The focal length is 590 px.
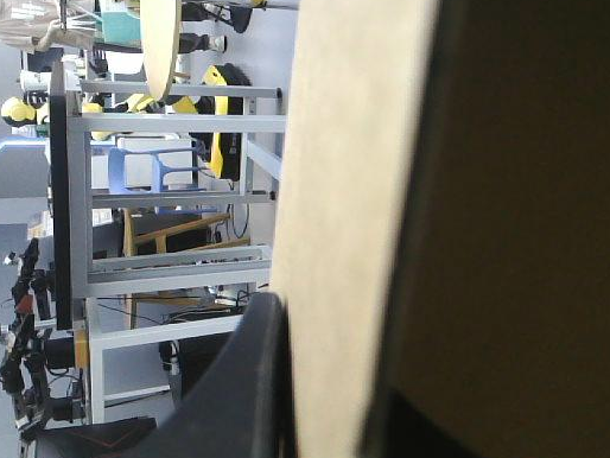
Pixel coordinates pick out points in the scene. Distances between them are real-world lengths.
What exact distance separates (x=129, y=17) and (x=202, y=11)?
775 millimetres

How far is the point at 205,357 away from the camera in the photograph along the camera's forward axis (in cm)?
230.7

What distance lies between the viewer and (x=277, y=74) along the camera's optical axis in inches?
114.04

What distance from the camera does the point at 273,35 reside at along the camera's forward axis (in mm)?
2919

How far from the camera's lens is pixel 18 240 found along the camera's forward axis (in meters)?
4.880

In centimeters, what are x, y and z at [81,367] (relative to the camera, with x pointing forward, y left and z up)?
(202.4, 75.7, -46.6)

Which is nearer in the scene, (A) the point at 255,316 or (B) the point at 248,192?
(A) the point at 255,316

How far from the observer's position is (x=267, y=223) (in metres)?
3.162

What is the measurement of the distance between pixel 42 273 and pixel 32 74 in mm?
865

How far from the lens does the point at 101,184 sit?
3903 mm

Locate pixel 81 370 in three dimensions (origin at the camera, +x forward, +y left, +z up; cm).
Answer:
(219.3, 82.0, -51.7)

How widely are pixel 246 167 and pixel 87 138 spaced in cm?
133.6

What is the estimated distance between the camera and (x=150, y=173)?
3871 millimetres

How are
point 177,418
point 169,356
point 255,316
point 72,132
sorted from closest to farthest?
1. point 177,418
2. point 255,316
3. point 72,132
4. point 169,356

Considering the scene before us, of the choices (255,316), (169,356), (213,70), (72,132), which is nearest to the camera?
(255,316)

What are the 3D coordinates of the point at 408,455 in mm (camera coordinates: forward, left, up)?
(67, -11, -25)

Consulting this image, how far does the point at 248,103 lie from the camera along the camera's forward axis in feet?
10.183

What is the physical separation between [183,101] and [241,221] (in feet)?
2.606

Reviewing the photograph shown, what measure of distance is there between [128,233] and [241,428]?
137.66 inches

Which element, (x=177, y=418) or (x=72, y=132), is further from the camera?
(x=72, y=132)

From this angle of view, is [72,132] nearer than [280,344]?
No

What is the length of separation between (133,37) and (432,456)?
10.122ft

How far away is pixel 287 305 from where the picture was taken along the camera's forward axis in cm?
10.6
